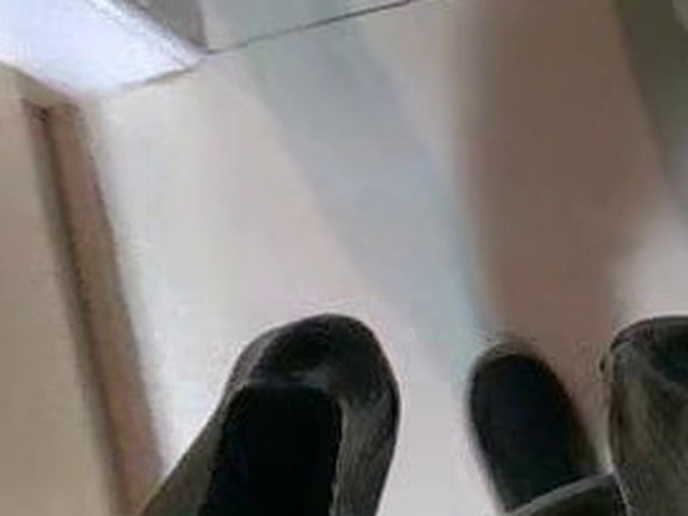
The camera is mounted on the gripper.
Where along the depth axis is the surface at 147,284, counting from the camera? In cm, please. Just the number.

68.6

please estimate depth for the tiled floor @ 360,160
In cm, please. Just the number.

66.3

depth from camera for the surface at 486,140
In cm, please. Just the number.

64.7

